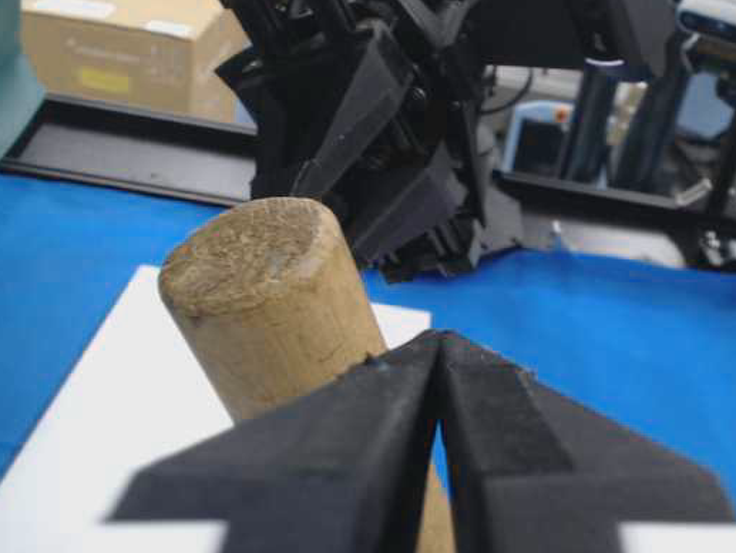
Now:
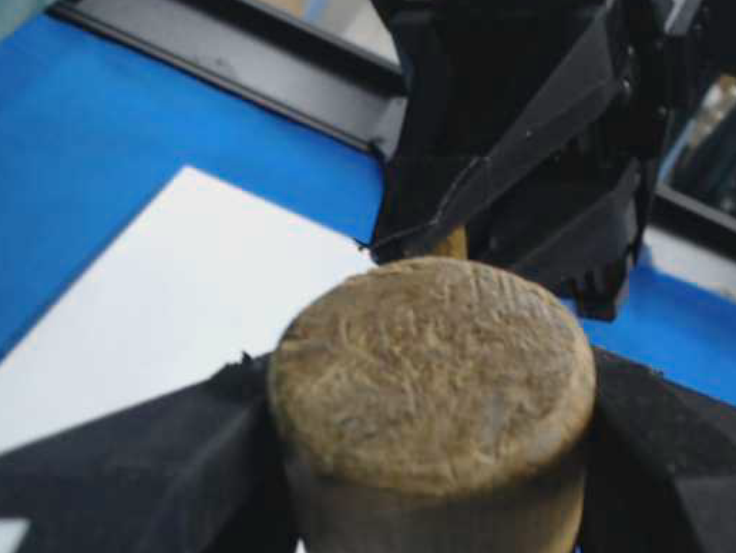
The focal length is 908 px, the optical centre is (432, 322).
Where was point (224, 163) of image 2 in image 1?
hidden
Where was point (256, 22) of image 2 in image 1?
[178, 133]
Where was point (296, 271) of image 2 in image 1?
hidden
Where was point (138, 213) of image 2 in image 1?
[109, 313]
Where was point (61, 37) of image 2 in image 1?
[13, 188]
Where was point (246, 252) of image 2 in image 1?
hidden
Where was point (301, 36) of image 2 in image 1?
[219, 135]
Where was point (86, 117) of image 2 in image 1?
[48, 247]
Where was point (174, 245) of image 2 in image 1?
[145, 331]
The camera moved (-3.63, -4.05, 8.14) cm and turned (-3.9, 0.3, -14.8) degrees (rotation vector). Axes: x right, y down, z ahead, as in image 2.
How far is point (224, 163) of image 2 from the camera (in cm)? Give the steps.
Same point in image 1: hidden, so can't triangulate
Estimated depth ≈ 60.6 cm
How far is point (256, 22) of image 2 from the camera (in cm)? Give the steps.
Same point in image 1: (178, 133)
Lens distortion: small
With the camera's turn undone = (178, 133) rotated by (3.9, -0.3, 14.8) degrees = (234, 7)
Parallax in x = 234 - 256 = -22 px
Pixels from centre = 234 - 432 = -198 px
Depth = (focal length * move right - pixels from centre * move ahead) / parallax = (908 * (-3.63) - (-198) * 8.14) / (-22) = (-3296.04 - (-1611.72)) / (-22) = -1684.32 / (-22) = 76.6 cm
